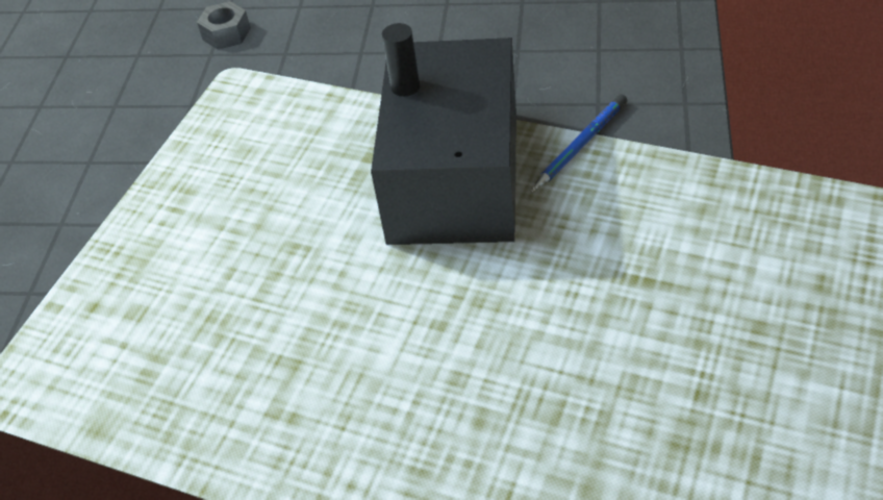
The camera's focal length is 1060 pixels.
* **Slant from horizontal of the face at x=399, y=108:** 0°
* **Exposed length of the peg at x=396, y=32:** 41 millimeters
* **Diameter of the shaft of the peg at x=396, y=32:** 17 millimeters
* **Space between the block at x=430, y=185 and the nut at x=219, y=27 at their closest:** 155 millimeters
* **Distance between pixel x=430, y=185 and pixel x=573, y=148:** 117 millimeters
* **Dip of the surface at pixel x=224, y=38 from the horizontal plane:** 90°
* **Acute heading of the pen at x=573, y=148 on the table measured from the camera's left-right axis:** 51°
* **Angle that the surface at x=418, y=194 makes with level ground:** 90°
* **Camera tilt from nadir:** 41°
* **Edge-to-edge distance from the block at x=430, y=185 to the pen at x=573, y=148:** 10 millimeters
